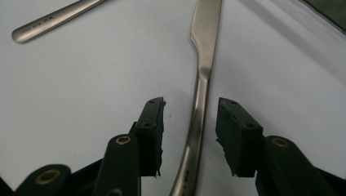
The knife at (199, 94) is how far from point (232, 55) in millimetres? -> 40 millimeters
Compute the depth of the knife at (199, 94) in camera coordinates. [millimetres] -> 137 millimeters
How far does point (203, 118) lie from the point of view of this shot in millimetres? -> 134 millimeters
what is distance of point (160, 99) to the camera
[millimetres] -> 102 millimeters
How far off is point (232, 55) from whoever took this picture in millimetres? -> 139 millimeters
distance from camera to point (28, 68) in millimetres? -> 149 millimeters
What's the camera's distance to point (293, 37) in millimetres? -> 137 millimeters
